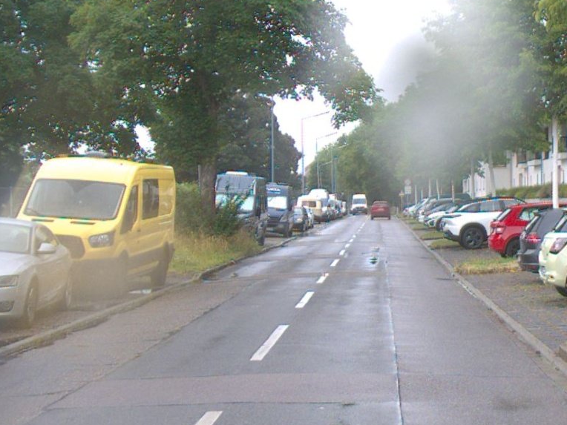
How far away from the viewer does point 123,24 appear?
1373 inches

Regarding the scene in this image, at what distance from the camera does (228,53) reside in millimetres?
36217

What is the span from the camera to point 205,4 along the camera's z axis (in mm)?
35893

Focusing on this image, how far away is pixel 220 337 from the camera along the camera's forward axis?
14.9m

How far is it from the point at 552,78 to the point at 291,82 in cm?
1189

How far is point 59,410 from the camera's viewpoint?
9.80 metres

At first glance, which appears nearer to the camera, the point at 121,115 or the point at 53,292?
the point at 53,292

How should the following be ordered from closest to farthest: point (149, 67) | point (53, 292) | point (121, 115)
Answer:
point (53, 292) < point (149, 67) < point (121, 115)

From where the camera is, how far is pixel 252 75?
3711cm

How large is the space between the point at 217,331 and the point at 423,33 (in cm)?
3138

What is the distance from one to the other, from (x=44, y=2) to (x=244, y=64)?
2617cm

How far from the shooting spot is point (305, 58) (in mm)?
39961

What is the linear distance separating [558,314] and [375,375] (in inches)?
267

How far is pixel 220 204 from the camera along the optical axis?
3968 cm

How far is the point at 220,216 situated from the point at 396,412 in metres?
29.8

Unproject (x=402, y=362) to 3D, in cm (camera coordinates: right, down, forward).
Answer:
(119, 143, 1197)

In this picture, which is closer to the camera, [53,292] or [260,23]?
[53,292]

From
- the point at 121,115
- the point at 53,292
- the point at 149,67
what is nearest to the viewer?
the point at 53,292

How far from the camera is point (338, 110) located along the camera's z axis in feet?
133

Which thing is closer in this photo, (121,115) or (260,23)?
(260,23)

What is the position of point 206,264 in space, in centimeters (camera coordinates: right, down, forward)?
(-202, 130, 3217)

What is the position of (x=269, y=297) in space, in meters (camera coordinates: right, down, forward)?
(-0.23, 1.42, 21.08)

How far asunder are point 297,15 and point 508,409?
2767 centimetres
